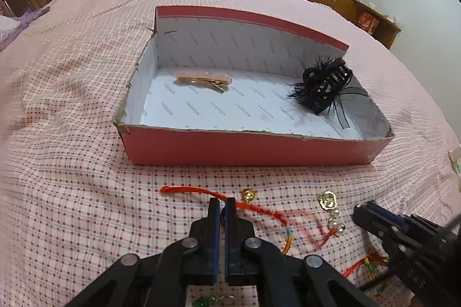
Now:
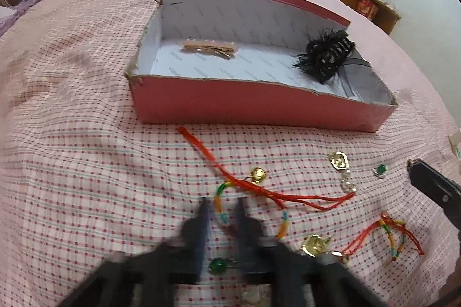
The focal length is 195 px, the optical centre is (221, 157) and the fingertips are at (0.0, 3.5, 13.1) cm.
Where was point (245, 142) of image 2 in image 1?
[232, 186]
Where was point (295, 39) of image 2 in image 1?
[292, 65]
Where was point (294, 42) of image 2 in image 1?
[290, 68]
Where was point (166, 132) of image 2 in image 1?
[156, 174]
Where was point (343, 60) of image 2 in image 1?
[340, 89]
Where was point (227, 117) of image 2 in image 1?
[214, 161]
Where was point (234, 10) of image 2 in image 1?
[229, 37]
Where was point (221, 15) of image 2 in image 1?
[215, 43]
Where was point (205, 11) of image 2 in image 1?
[199, 39]
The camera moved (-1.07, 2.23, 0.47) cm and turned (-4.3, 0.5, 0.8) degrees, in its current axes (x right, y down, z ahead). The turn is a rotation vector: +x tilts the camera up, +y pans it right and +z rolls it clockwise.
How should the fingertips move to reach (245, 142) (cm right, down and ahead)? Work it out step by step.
In image 1: (232, 186)
Lens distortion: small
With the camera's turn undone = (232, 186) rotated by (4.3, -0.5, -0.8) degrees = (231, 171)
Parallax in y = 171 - 142 = 29 px
Pixels from centre = 171 - 157 = 14 px
Depth = (focal length · move down - pixels from centre · move ahead) / parallax = (195 · 2.23 - 14 · 0.47) / 29 = (434.85 - 6.58) / 29 = 428.27 / 29 = 14.8 cm
Right of the camera = (x - centre x) · depth / focal length = (245 - 221) · 14.8 / 195 = 1.8 cm
Down from the camera = (y - centre y) · depth / focal length = (142 - 157) · 14.8 / 195 = -1.1 cm
From the fingertips = (right, down, depth) - fingertips = (1.8, -1.1, 14.8) - (0.0, 3.5, 13.1) = (1.8, -4.6, 1.7) cm
Between the fingers? no
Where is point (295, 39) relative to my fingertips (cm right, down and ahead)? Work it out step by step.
In image 1: (292, 65)
Lens distortion: too large to triangulate
Depth by eye ≈ 23.7 cm
Right of the camera ≈ 11.0 cm
Down from the camera ≈ -17.7 cm
From the fingertips = (right, down, depth) - fingertips = (11.0, -17.7, 23.7) - (0.0, 3.5, 13.1) = (11.0, -21.2, 10.6) cm
Between the fingers? no
